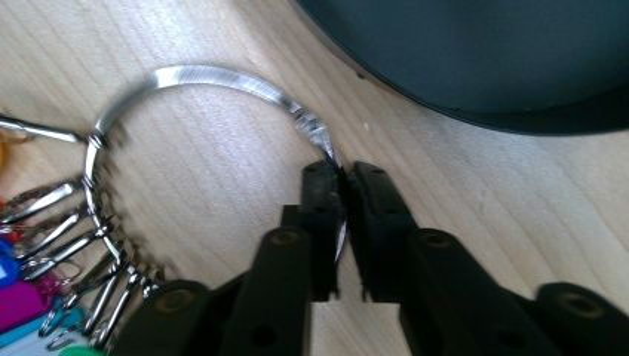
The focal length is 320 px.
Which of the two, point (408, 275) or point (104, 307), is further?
point (104, 307)

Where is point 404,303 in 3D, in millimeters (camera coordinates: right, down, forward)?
(20, 28, 72)

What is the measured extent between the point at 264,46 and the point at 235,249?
0.236ft

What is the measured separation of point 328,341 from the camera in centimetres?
13.4

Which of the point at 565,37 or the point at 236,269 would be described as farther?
the point at 236,269

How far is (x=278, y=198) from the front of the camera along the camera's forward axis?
0.371ft

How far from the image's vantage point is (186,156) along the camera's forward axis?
10.9cm

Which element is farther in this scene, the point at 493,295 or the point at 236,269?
the point at 236,269

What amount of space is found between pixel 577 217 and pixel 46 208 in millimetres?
186

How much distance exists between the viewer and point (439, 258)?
2.46 inches

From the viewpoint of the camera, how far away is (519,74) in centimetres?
9.6

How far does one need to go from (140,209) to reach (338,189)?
74mm

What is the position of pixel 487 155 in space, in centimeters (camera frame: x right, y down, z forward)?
(5.7, -0.7, 10.6)

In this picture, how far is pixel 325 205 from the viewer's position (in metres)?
0.077

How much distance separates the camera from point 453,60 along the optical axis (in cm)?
9.6

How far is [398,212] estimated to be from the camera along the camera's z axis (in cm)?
7.4

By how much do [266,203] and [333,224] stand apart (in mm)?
45
